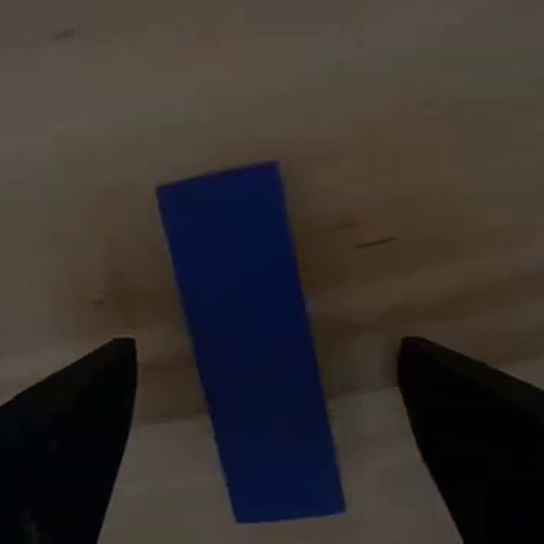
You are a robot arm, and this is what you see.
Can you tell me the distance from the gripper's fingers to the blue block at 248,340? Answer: Around 0.3 in to the blue block at 248,340.
